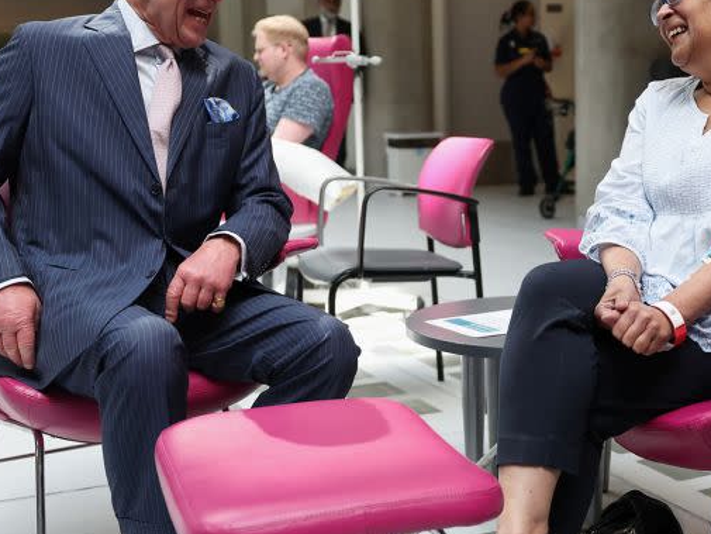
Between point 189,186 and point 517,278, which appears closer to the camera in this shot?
point 189,186

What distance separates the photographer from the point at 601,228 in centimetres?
226

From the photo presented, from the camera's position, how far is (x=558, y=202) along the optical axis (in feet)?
28.7

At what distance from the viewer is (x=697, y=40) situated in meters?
2.15

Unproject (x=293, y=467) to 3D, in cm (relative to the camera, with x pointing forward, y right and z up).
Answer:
(154, -8, -26)

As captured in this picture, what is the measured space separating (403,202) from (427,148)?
2.21 ft

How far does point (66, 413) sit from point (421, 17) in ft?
28.9

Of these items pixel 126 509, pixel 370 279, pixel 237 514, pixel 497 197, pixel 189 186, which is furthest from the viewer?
pixel 497 197

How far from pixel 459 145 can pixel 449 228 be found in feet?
0.93

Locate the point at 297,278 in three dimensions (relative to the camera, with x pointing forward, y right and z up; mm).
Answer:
(4103, -201, -39)

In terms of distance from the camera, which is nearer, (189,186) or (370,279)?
(189,186)

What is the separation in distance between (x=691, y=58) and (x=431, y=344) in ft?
2.49

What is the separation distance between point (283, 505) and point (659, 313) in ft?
2.62

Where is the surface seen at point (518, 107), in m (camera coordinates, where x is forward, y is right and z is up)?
(8.86, 1.27, 1.24)

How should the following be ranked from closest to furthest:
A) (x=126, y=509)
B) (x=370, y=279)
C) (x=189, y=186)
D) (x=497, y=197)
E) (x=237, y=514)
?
(x=237, y=514) < (x=126, y=509) < (x=189, y=186) < (x=370, y=279) < (x=497, y=197)

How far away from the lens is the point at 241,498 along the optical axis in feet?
4.77

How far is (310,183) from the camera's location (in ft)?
13.6

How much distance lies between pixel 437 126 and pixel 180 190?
865 cm

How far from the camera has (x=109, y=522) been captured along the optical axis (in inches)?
108

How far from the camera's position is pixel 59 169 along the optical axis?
224 cm

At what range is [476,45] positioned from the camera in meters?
10.9

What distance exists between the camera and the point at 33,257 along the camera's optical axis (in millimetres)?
2253

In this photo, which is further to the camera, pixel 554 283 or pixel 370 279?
pixel 370 279
